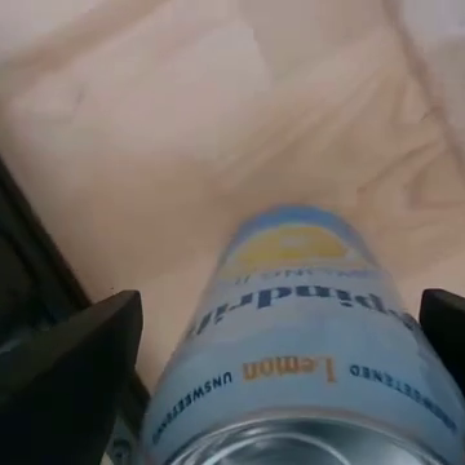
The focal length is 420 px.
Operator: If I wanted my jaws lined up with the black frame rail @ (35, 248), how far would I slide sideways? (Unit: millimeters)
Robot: 99 to the left
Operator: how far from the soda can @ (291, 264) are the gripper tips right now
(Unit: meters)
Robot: 0.017
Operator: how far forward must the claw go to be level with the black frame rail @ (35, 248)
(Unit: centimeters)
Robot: 7.0
